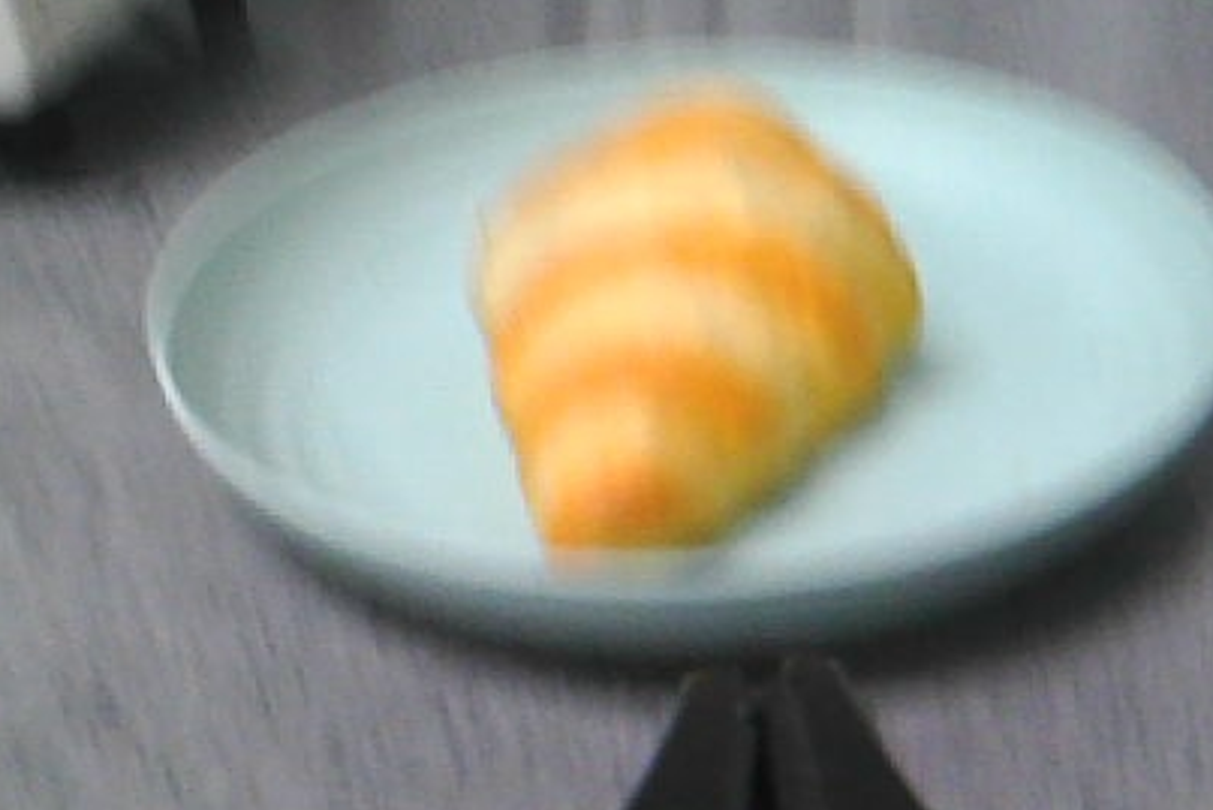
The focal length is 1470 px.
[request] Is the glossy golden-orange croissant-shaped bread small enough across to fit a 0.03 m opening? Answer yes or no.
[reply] No.
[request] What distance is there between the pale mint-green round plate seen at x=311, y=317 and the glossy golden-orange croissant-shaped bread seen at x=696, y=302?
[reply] 0.102 m.
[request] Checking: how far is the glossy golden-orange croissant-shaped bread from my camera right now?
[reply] 0.245 m.
